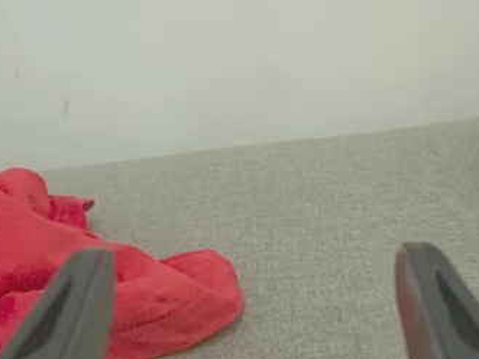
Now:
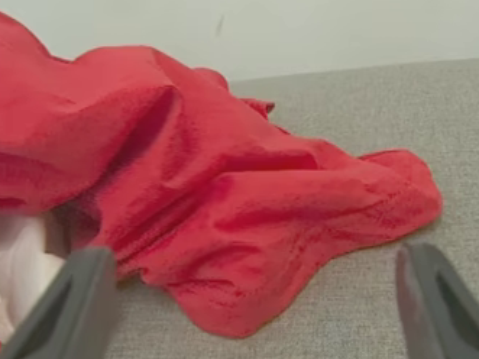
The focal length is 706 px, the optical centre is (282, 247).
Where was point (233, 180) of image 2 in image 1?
[17, 300]
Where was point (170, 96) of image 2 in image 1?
out of view
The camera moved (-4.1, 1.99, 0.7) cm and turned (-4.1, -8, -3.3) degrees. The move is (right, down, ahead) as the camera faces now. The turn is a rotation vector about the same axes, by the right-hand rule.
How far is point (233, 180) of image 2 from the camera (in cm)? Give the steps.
In image 1: (17, 300)
Lens distortion: small
Corrected for the turn = (17, 300) rotated by (4.1, 8, 3.3) degrees = (124, 236)
Parallax in x = 124 - 233 = -109 px
Pixels from centre = 124 - 282 = -158 px
Depth = (focal length * move right - pixels from centre * move ahead) / parallax = (706 * (-4.1) - (-158) * 0.7) / (-109) = (-2894.6 - (-110.6)) / (-109) = -2784 / (-109) = 25.5 cm
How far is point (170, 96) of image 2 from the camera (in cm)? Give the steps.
In image 1: out of view, so can't triangulate
Depth by eye ≈ 23.6 cm
